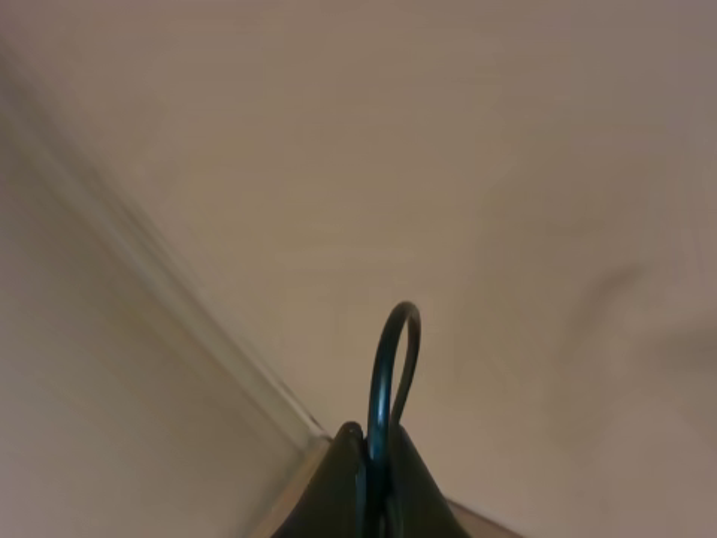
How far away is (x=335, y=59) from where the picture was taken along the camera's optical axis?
25.0 cm

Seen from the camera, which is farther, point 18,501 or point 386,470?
point 18,501

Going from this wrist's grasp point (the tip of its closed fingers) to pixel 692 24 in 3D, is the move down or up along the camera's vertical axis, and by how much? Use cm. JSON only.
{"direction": "up", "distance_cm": 11.8}

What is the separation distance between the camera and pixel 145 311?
554mm

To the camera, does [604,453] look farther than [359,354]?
No

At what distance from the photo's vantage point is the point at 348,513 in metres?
0.06

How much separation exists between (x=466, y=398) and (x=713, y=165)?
243mm

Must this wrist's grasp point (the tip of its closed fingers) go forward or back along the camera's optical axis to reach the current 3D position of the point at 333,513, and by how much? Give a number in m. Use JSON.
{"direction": "back", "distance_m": 0.035}

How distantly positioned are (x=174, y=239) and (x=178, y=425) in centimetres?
23.7

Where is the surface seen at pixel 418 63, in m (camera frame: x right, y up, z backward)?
(0.028, 0.096, -0.225)

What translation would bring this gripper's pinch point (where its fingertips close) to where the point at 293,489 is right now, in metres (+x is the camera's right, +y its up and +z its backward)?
(-0.091, -0.264, -0.564)

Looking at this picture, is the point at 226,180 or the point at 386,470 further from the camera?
the point at 226,180

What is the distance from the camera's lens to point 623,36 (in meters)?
0.17

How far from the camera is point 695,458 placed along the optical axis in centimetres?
27.5

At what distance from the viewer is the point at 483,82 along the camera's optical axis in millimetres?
213

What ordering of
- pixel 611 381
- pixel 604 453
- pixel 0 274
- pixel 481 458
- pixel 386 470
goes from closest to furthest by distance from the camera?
pixel 386 470 → pixel 611 381 → pixel 604 453 → pixel 481 458 → pixel 0 274

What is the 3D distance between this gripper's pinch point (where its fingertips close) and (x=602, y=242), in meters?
0.18

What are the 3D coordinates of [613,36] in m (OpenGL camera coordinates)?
(0.094, 0.086, -0.174)

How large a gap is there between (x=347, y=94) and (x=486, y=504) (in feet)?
1.35

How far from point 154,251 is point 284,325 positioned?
177mm

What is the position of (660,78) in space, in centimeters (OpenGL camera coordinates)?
(11.2, 7.0, -17.3)

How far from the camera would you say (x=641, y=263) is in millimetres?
221

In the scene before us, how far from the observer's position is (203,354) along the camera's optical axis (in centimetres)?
60.2

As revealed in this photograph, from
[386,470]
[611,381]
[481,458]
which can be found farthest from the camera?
[481,458]

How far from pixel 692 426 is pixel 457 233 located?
168 mm

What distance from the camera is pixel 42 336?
489mm

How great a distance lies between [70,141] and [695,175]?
50.7 cm
